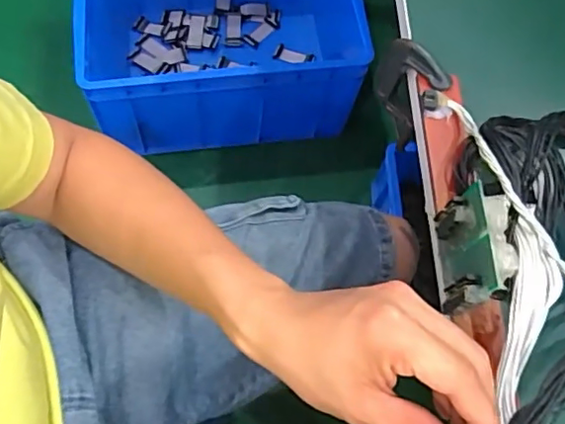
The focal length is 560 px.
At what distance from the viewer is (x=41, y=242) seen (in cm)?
48.7

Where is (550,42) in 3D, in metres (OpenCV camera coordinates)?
(0.249, -0.159, 0.518)

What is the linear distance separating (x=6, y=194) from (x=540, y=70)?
475 mm

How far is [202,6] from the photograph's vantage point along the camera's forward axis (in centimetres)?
140.0

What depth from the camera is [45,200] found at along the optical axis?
17.87 inches

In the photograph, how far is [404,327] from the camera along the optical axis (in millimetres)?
303

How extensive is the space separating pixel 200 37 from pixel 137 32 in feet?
0.514

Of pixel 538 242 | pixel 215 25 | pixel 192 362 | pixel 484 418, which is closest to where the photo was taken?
pixel 484 418

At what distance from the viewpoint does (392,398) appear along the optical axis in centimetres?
32.3

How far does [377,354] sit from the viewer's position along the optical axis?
11.98 inches

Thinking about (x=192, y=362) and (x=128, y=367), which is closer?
(x=128, y=367)

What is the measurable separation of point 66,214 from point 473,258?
0.303 meters

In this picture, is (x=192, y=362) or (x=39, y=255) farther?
(x=192, y=362)

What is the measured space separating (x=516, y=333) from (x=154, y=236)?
238 mm

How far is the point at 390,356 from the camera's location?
0.302m

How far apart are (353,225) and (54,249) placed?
1.008 ft

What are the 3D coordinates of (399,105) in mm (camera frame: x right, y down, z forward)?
(103, -95, 495)

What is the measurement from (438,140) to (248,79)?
0.648 meters

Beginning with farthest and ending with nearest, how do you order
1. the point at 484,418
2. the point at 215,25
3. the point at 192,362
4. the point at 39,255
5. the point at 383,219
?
the point at 215,25 → the point at 383,219 → the point at 192,362 → the point at 39,255 → the point at 484,418

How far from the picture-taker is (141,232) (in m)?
0.401

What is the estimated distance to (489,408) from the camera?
0.996 feet

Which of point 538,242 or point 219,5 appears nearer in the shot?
point 538,242

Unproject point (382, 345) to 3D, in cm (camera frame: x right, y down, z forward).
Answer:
(5.1, 6.7, 30.2)
